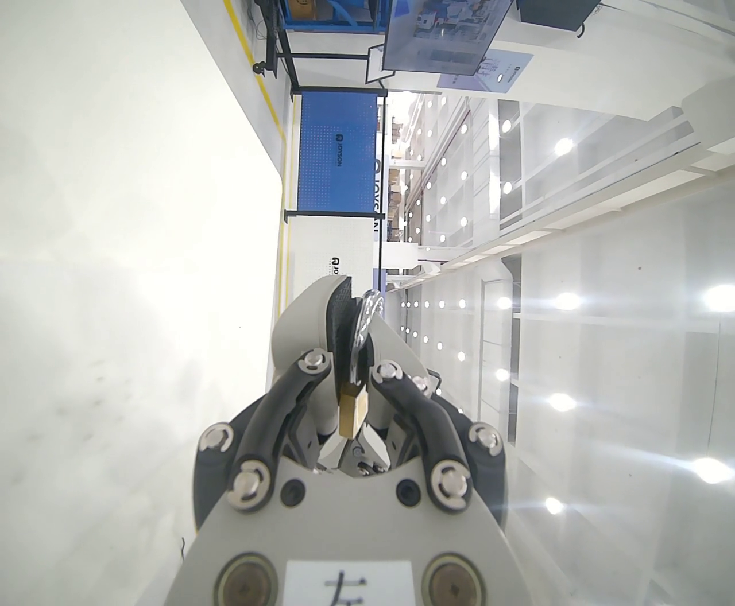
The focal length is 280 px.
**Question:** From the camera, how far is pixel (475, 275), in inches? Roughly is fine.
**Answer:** Maybe 311 inches.

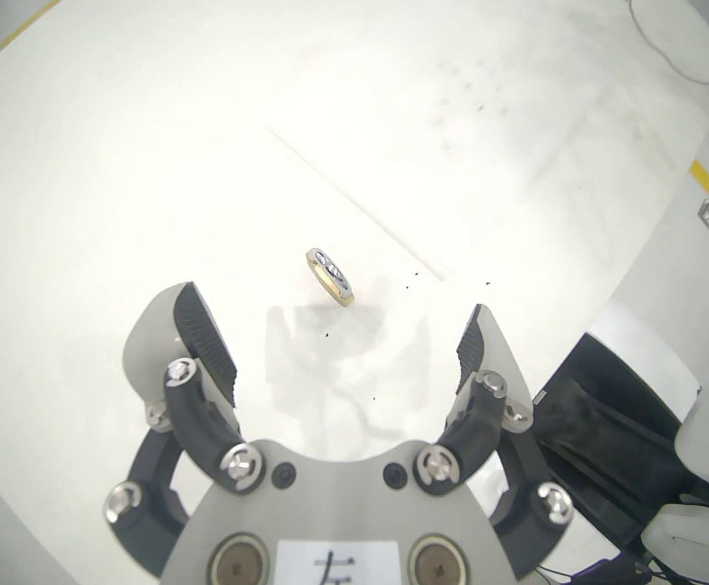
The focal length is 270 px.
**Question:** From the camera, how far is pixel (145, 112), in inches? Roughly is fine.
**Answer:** Maybe 8 inches.

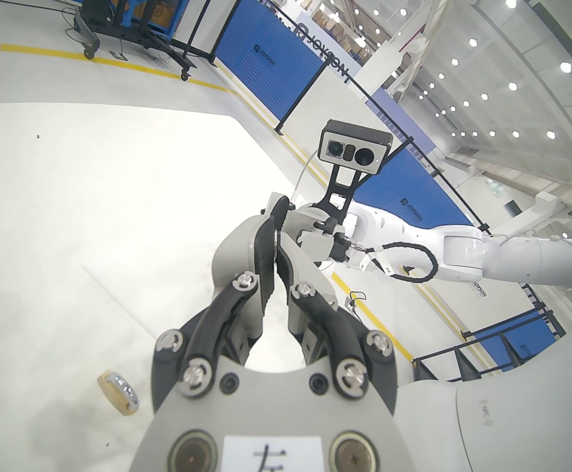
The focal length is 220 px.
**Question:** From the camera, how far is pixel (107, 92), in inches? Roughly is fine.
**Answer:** Maybe 54 inches.

